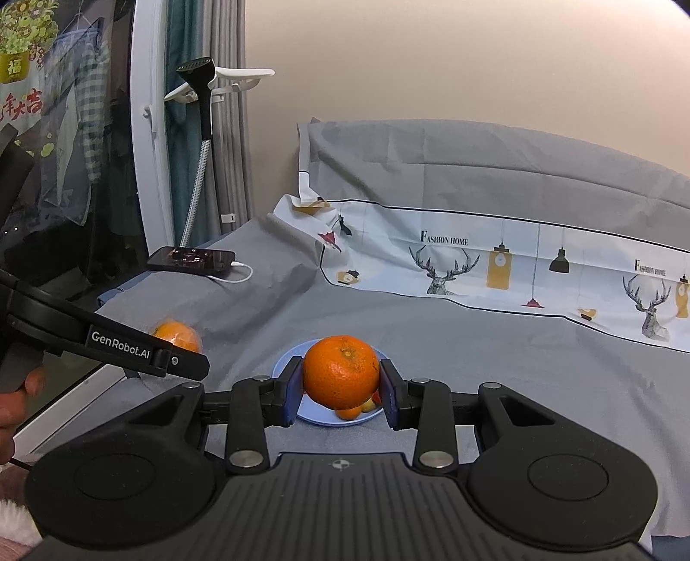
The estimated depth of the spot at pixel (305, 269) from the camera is 71.2 cm.
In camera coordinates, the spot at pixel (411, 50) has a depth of 79.7 cm.
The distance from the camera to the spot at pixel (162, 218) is 112.3 cm.
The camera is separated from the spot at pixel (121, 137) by 112.8 cm.
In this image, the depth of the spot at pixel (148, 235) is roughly 112.1 cm.
